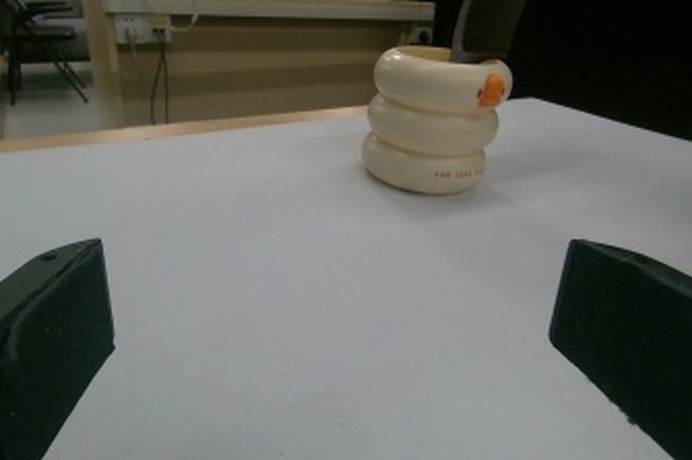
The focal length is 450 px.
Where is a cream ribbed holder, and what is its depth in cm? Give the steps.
Position in the image: (432, 118)
Edges: (370, 107), (495, 134)
Apparent size = sqrt((495 - 370)**2 + (134 - 107)**2) = 128 px
Actual size ~ 9.7 cm
Distance = focal length * actual size / apparent size = 450 * 9.7 / 128 = 34.1 cm
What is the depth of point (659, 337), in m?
0.069
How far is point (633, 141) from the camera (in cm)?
52.0
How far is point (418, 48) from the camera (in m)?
0.372
